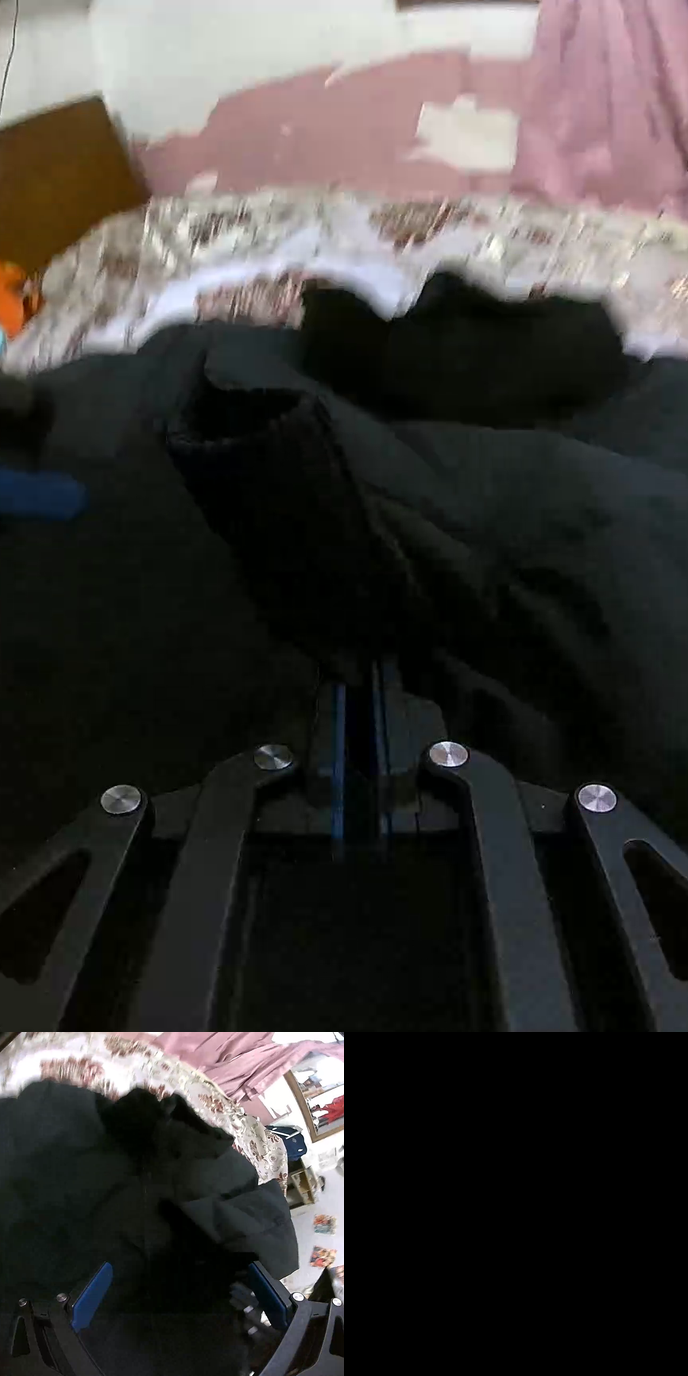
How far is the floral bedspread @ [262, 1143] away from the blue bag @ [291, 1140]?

Around 36 centimetres, point to point.

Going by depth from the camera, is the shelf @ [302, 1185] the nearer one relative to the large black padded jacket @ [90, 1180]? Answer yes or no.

no

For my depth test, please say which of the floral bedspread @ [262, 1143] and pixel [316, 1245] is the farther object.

Pixel [316, 1245] is more distant.

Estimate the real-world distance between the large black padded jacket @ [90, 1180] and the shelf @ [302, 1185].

Just about 182 centimetres.

